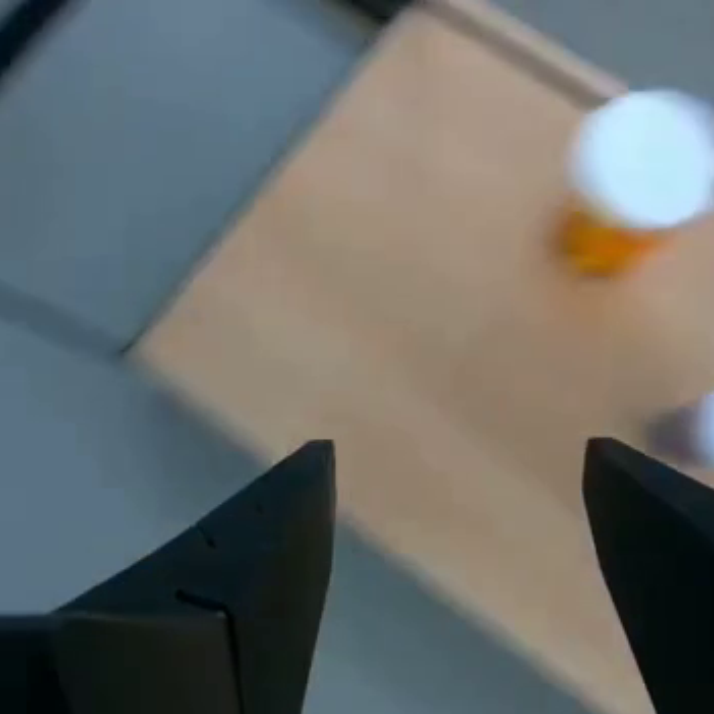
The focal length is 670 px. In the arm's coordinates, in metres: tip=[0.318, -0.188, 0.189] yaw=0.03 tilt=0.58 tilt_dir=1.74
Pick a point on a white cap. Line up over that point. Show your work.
White cap: pixel (653, 149)
Where the gripper would land: (473, 492)
Error right in the image ≈ 0.057 m
Error up in the image ≈ 0.103 m
Image right, in the arm's axes = (cos(yaw), sin(yaw)) = (cos(0.03), sin(0.03)) = (1.000, 0.030)
Image up, in the arm's axes = (-sin(yaw), cos(yaw)) = (-0.030, 1.000)
Move = error right * image right + error up * image up = 0.057 * (1.000, 0.030) + 0.103 * (-0.030, 1.000) = (0.054, 0.105) m
New position = tip + move = (0.318, -0.188) + (0.054, 0.105) = (0.372, -0.083) m
Length of the move = sqrt(0.054^2 + 0.105^2) = 0.118 m
Already lined up (within 0.02 m)? 0.118 >= 0.02, so no
